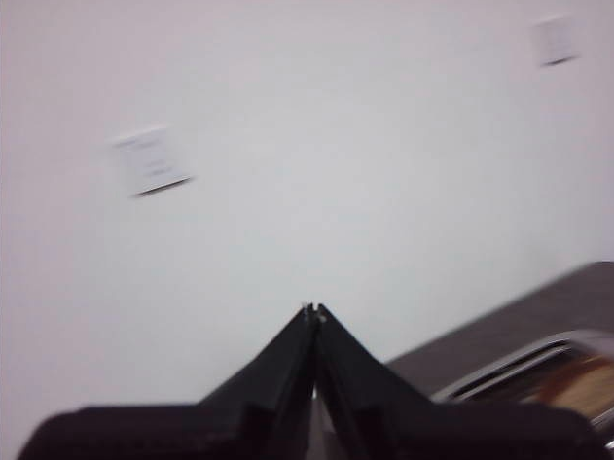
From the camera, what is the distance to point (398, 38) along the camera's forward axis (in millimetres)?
853

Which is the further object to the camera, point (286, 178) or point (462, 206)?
point (462, 206)

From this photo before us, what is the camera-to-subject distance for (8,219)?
2.250 ft

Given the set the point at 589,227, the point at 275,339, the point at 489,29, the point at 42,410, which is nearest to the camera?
the point at 275,339

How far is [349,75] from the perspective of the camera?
0.830 meters

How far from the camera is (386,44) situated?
33.34 inches

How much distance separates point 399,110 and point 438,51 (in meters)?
0.148

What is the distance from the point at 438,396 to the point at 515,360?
98 millimetres

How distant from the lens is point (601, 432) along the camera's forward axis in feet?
1.243

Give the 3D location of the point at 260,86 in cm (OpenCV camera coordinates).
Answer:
(-8.2, -25.5, 78.3)

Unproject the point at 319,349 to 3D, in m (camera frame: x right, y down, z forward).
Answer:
(0.003, 0.029, 0.106)

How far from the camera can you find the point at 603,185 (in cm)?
103.7

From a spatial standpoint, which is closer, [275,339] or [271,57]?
[275,339]

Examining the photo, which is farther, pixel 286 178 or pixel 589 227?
pixel 589 227

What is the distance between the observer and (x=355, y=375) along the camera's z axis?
0.290 ft

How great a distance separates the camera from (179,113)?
0.748 metres

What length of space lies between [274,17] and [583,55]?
2.351 feet

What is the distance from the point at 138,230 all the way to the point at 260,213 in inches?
8.12

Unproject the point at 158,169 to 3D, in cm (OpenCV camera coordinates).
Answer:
(-24.9, -10.1, 74.6)

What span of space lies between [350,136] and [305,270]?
0.269 m

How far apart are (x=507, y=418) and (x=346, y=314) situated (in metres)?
0.816

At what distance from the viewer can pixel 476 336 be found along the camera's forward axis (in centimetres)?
90.3

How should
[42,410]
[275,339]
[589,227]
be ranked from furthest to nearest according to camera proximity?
[589,227], [42,410], [275,339]
